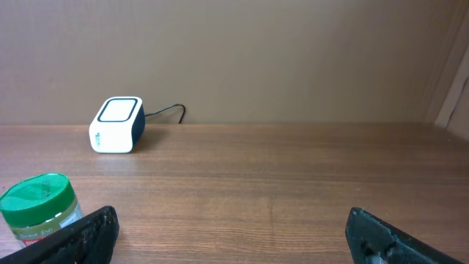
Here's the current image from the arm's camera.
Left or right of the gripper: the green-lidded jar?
left
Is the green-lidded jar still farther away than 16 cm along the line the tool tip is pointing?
No
